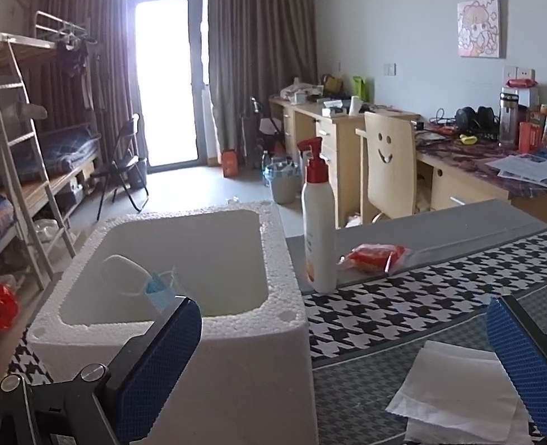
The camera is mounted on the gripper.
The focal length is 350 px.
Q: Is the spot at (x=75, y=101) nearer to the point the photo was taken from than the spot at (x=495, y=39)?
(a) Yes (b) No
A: b
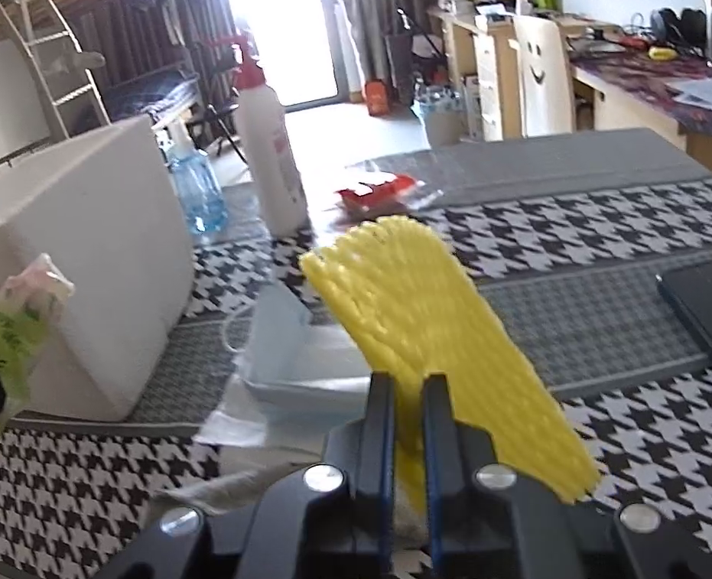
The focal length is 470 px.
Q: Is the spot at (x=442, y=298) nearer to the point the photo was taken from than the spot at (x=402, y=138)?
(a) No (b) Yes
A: b
